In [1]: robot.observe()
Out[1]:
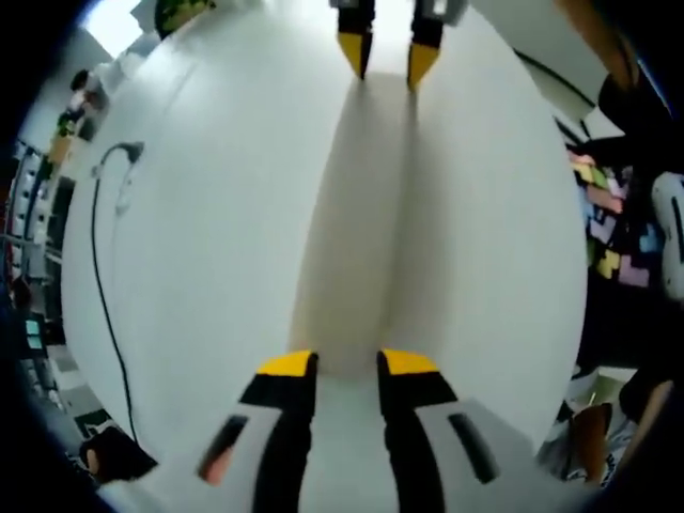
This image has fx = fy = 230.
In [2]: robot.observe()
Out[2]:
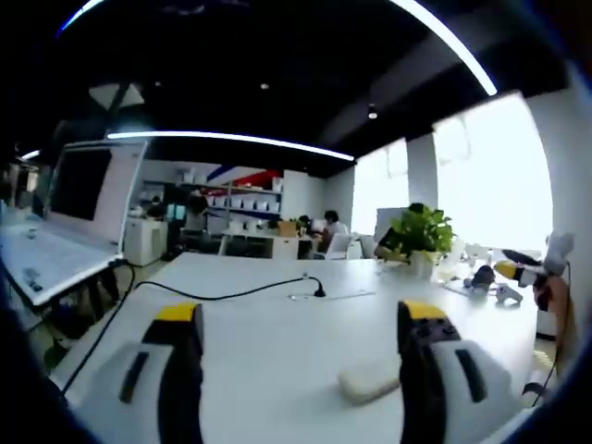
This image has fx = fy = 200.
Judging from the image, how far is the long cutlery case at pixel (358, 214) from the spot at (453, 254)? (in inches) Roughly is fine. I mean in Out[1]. about 3 in
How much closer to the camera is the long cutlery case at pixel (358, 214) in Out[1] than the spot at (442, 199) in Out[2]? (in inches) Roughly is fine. 81 in
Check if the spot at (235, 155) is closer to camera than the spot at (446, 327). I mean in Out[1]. no
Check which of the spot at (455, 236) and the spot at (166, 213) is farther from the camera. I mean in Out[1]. the spot at (166, 213)
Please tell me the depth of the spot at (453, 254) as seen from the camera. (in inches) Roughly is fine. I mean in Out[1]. about 6 in
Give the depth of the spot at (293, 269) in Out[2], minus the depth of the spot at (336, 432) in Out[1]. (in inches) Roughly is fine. 30 in
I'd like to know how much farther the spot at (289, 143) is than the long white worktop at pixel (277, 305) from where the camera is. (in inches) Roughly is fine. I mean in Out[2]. about 126 in
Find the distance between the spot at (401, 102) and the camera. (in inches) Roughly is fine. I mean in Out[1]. about 5 in
